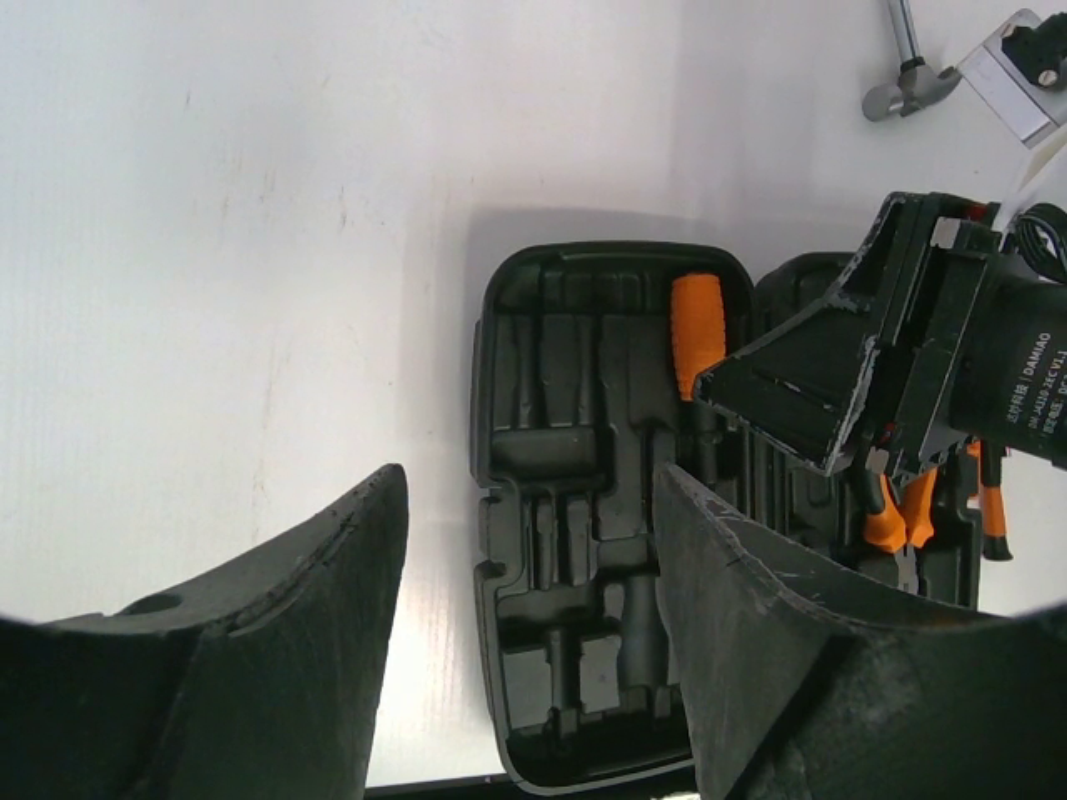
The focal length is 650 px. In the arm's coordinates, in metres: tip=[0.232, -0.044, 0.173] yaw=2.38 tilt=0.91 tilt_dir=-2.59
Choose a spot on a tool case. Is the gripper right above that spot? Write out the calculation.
Tool case: pixel (579, 412)
Going straight down, the gripper lands at: (423, 434)
Gap right in the picture: about 0.072 m
Gap up in the picture: about 0.009 m
Picture right, in the arm's axes = (cos(yaw), sin(yaw)) = (cos(2.38), sin(2.38)) = (-0.724, 0.690)
Picture up, in the arm's axes = (-sin(yaw), cos(yaw)) = (-0.690, -0.724)
Move = gap right * picture right + gap up * picture up = 0.072 * (-0.724, 0.690) + 0.009 * (-0.690, -0.724) = (-0.058, 0.043) m
New position = tip + move = (0.232, -0.044) + (-0.058, 0.043) = (0.174, -0.001) m
Length of the move = sqrt((-0.058)^2 + 0.043^2) = 0.072 m
Lined up (within 0.02 m)? 0.072 >= 0.02, so no
